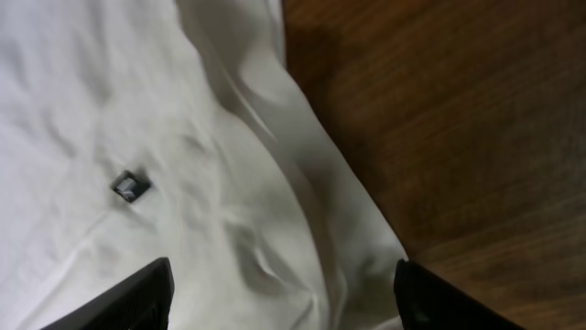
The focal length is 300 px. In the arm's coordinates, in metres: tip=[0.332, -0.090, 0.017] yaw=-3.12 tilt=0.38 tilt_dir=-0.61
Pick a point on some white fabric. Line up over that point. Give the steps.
White fabric: at (123, 83)
Going straight down, the gripper lands at: (310, 238)
Offset right in the image ≈ -0.093 m
Offset up in the image ≈ 0.062 m
Image right, in the arm's axes = (cos(yaw), sin(yaw)) = (cos(-3.12), sin(-3.12)) = (-1.000, -0.022)
Image up, in the arm's axes = (-sin(yaw), cos(yaw)) = (0.022, -1.000)
Move = offset right × image right + offset up × image up = -0.093 × (-1.000, -0.022) + 0.062 × (0.022, -1.000) = (0.094, -0.060) m
Goal = tip + move = (0.332, -0.090) + (0.094, -0.060) = (0.426, -0.150) m
Distance to move = √(0.094² + (-0.060)²) = 0.112 m
Lined up before moving (within 0.02 m)? 0.112 ≥ 0.02, so no
